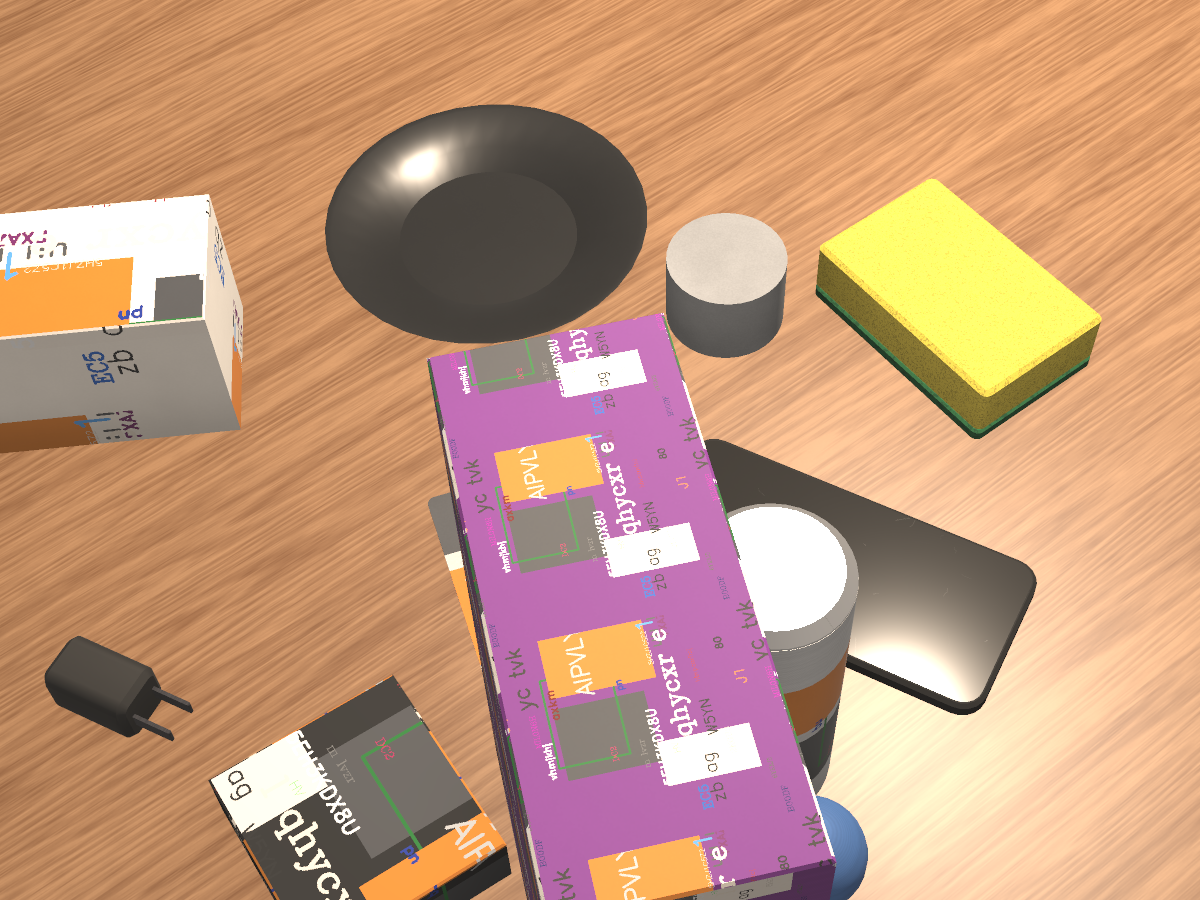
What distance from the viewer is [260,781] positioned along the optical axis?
0.638 meters

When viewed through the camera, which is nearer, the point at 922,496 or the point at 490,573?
the point at 490,573

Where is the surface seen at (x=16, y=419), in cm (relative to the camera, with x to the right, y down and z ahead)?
(-23.9, -1.2, 74.0)

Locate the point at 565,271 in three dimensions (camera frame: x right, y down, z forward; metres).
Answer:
(-0.015, -0.079, 0.800)

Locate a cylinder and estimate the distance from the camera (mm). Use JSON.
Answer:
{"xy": [725, 285], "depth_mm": 752}

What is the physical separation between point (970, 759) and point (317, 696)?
0.245 metres

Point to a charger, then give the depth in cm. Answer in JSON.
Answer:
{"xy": [108, 688], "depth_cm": 66.5}

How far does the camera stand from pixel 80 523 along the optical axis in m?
0.737

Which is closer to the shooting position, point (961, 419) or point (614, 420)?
point (614, 420)

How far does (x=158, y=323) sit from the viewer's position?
701 millimetres

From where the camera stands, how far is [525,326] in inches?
30.32

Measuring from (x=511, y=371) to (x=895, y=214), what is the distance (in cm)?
34.8

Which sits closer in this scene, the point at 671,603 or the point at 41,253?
the point at 671,603

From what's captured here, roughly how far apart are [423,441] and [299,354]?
74 millimetres

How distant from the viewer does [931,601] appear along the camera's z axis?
0.693m

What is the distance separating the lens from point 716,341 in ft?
2.516

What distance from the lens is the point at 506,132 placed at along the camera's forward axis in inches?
33.11

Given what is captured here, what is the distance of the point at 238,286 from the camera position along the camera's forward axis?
80.8cm

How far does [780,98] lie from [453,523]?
281 mm
